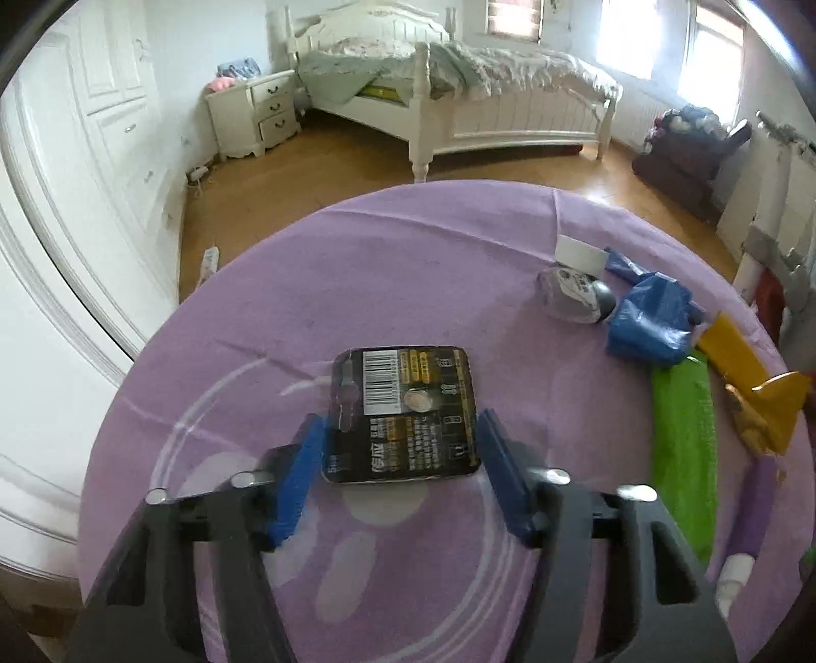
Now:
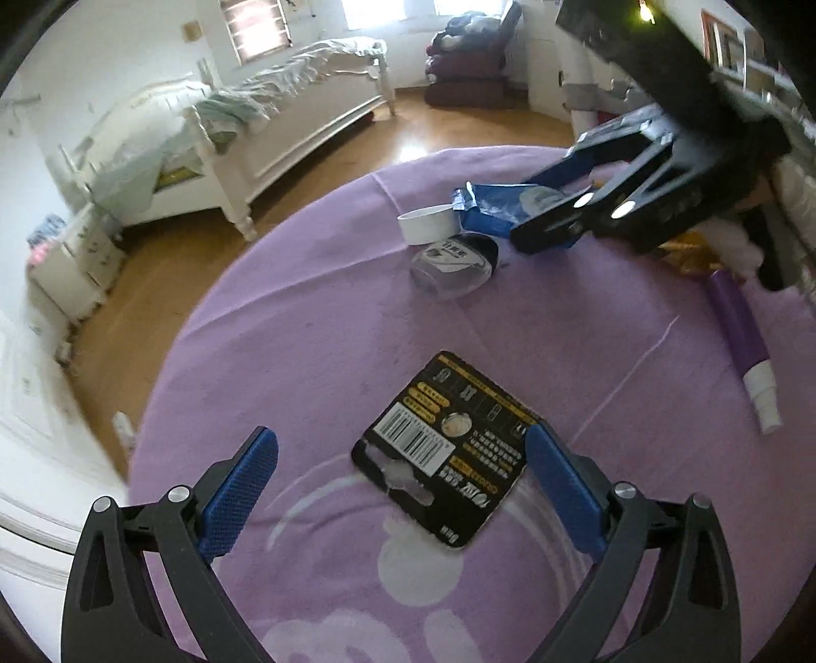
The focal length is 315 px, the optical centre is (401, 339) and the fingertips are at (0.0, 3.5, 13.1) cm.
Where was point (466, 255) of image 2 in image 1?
[587, 293]
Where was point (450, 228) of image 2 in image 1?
[595, 268]
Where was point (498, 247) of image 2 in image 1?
[615, 307]
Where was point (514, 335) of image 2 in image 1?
[579, 378]
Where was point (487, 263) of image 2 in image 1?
[598, 311]
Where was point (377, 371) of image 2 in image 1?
[464, 331]
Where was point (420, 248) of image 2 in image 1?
[558, 266]
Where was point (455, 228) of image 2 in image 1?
[598, 271]
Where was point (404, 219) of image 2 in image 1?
[564, 240]
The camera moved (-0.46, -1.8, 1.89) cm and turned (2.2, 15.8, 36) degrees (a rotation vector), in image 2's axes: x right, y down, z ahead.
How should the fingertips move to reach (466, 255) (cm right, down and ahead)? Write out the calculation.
Match in image 1: (587, 293)
Lens distortion: too large to triangulate
Estimated depth ≈ 14.4 cm
Right of the camera ≈ 3.1 cm
Down from the camera ≈ -4.0 cm
Offset = (right, down, depth) − fingertips = (3.1, -4.0, 14.4) − (0.0, 3.5, 13.1) = (3.1, -7.5, 1.3) cm
Between the fingers? no
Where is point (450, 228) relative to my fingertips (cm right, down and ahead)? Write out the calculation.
Match in image 1: (595, 268)
Lens distortion: too large to triangulate
Estimated depth ≈ 15.6 cm
Right of the camera ≈ 2.6 cm
Down from the camera ≈ -5.8 cm
Offset = (right, down, depth) − fingertips = (2.6, -5.8, 15.6) − (0.0, 3.5, 13.1) = (2.6, -9.3, 2.5) cm
Between the fingers? no
